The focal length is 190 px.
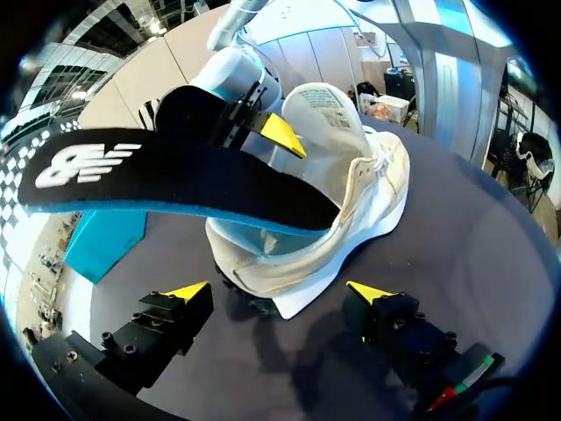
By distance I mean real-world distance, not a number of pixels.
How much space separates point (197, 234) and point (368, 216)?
27.0 centimetres

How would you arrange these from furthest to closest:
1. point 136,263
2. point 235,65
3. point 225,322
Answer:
point 136,263 → point 235,65 → point 225,322

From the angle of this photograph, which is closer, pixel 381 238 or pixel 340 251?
pixel 340 251

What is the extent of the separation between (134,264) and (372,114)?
2.445 m

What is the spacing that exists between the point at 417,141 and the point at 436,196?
0.157 meters

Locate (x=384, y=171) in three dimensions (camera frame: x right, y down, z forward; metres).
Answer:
(0.113, -0.046, 0.172)

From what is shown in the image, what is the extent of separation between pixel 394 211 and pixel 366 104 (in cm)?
238.6

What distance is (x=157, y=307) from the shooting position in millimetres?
59

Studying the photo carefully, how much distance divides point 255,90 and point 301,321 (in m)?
0.247

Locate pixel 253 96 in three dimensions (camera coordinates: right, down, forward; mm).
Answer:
(-27, -129, 170)

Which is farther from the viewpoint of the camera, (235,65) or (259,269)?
(235,65)

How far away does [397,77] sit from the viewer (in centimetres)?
145.0

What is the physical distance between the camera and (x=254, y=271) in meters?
0.127

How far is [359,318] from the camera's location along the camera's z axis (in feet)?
0.265

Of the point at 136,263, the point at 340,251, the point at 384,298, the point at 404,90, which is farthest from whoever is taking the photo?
the point at 404,90

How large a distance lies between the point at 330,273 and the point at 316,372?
10.3 cm

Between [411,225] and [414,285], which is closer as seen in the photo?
[414,285]

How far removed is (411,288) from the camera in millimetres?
144

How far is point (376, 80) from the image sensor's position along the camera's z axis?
194.4 cm

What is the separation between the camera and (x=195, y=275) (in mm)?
246

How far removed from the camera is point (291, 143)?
0.126 m

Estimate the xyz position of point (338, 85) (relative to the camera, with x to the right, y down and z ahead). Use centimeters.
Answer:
(86.1, -186.2, 209.8)

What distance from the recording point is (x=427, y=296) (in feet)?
0.429
